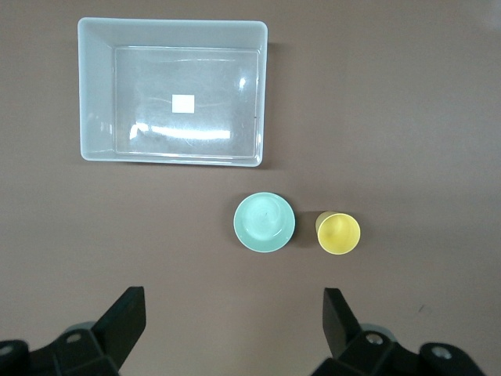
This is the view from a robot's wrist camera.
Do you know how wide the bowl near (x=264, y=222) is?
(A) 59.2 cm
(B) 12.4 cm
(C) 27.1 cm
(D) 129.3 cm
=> (B) 12.4 cm
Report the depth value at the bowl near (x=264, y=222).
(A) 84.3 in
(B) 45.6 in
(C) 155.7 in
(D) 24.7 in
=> (D) 24.7 in
